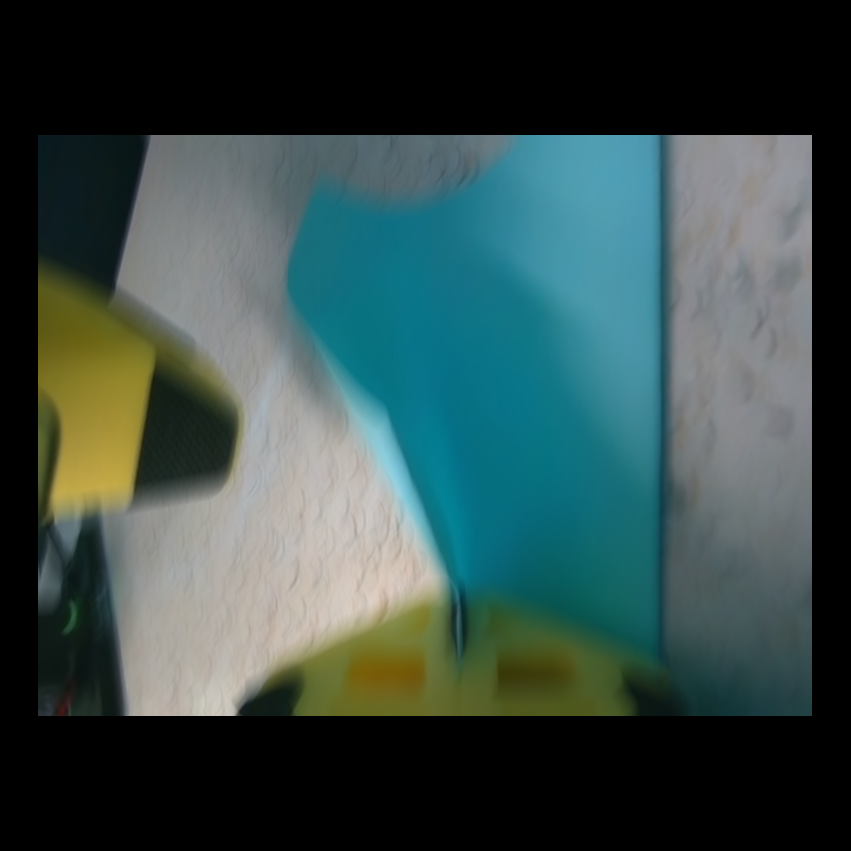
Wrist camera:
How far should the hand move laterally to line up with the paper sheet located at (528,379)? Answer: Right 13 mm
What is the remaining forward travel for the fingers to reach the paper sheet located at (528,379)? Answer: About 25 mm
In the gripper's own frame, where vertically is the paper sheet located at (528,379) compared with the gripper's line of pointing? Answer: Up 38 mm
